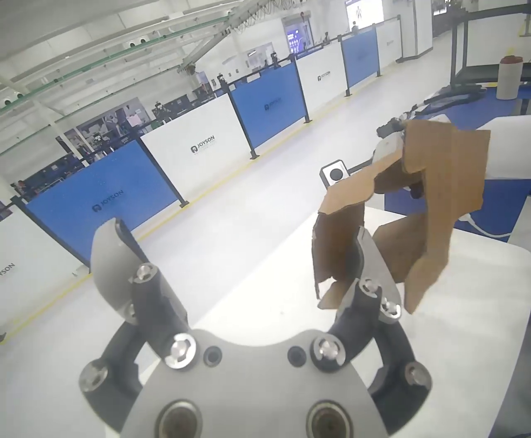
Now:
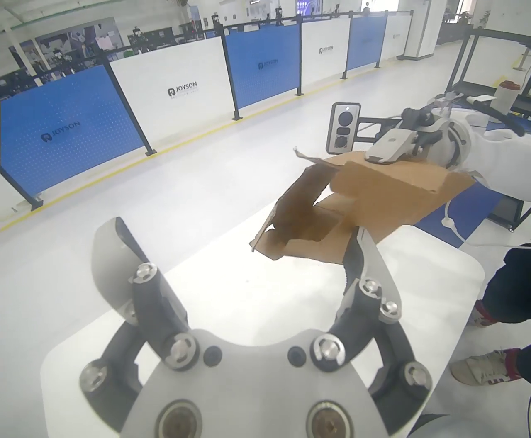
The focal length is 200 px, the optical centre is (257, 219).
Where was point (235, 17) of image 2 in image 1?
[237, 71]
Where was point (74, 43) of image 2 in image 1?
[109, 125]
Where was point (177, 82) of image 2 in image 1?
[198, 139]
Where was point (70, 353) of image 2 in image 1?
hidden
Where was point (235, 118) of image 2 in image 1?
[252, 157]
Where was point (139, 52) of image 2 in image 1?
[163, 122]
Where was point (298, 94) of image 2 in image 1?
[307, 121]
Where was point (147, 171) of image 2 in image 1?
[182, 221]
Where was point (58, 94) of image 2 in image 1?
[103, 170]
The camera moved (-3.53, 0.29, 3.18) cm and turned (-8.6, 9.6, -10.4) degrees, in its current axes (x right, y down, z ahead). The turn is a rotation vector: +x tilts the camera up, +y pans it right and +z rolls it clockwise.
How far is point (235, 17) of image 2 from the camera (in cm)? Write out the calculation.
Match in image 1: (237, 71)
Lens distortion: too large to triangulate
Estimated depth ≈ 382.5 cm
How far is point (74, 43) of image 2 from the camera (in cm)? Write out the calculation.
Match in image 1: (109, 125)
Lens distortion: too large to triangulate
Estimated depth ≈ 298.7 cm
